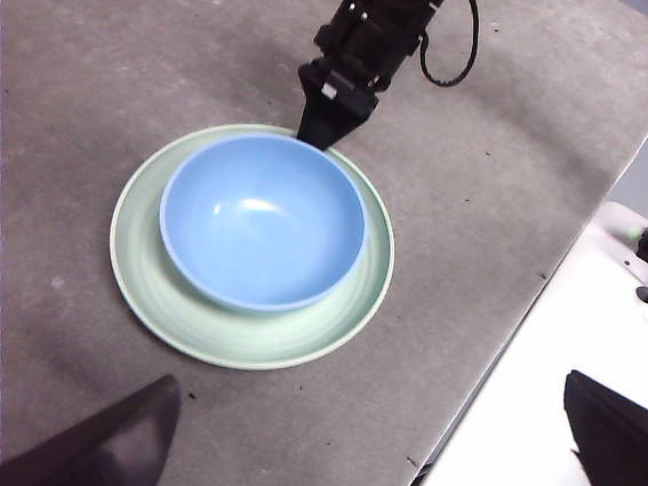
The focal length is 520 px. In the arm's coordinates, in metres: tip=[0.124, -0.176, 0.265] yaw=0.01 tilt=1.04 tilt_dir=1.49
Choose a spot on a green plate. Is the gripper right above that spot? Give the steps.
Green plate: pixel (220, 336)
Going straight down, the gripper lands: below the picture
Offset right in the picture ≈ -0.077 m
Offset up in the picture ≈ 0.140 m
Picture right, in the arm's axes = (cos(yaw), sin(yaw)) = (cos(0.01), sin(0.01)) = (1.000, 0.010)
Picture up, in the arm's axes = (-sin(yaw), cos(yaw)) = (-0.010, 1.000)
Move = offset right × picture right + offset up × picture up = -0.077 × (1.000, 0.010) + 0.140 × (-0.010, 1.000) = (-0.078, 0.139) m
Target = tip + move = (0.124, -0.176) + (-0.078, 0.139) = (0.046, -0.037) m
Distance to move = √((-0.078)² + 0.139²) = 0.159 m
Lined up (within 0.02 m)? 0.159 ≥ 0.02, so no
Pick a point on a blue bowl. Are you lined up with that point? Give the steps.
Blue bowl: pixel (263, 216)
Going straight down, the gripper lands: below the picture
Offset right in the picture ≈ -0.061 m
Offset up in the picture ≈ 0.261 m
Picture right, in the arm's axes = (cos(yaw), sin(yaw)) = (cos(0.01), sin(0.01)) = (1.000, 0.010)
Picture up, in the arm's axes = (-sin(yaw), cos(yaw)) = (-0.010, 1.000)
Move = offset right × picture right + offset up × picture up = -0.061 × (1.000, 0.010) + 0.261 × (-0.010, 1.000) = (-0.064, 0.260) m
Target = tip + move = (0.124, -0.176) + (-0.064, 0.260) = (0.060, 0.084) m
Distance to move = √((-0.064)² + 0.260²) = 0.268 m
Lined up (within 0.02 m)? 0.268 ≥ 0.02, so no
